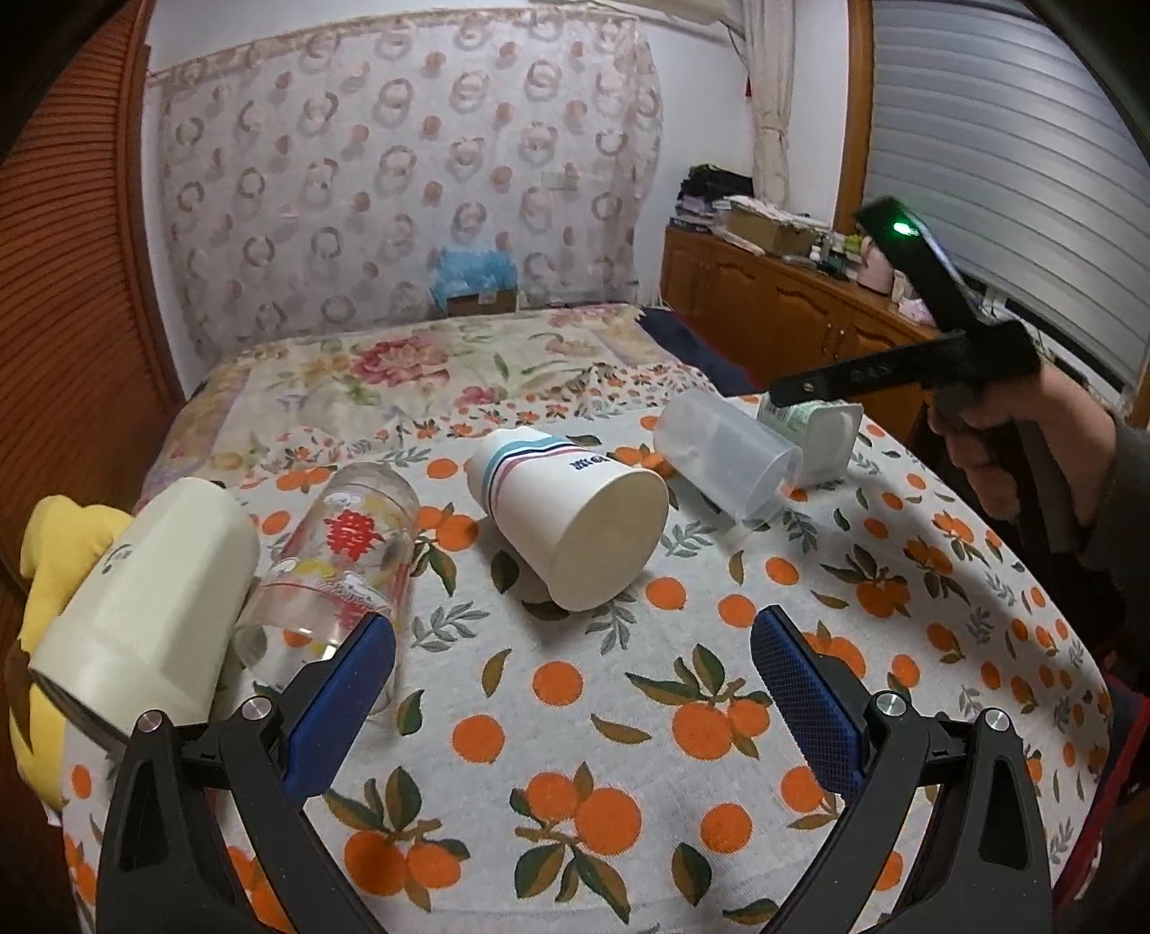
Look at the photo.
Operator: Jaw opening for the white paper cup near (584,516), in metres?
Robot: 0.059 m
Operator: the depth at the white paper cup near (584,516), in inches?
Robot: 6.6 in
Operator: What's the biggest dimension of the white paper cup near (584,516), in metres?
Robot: 0.098 m
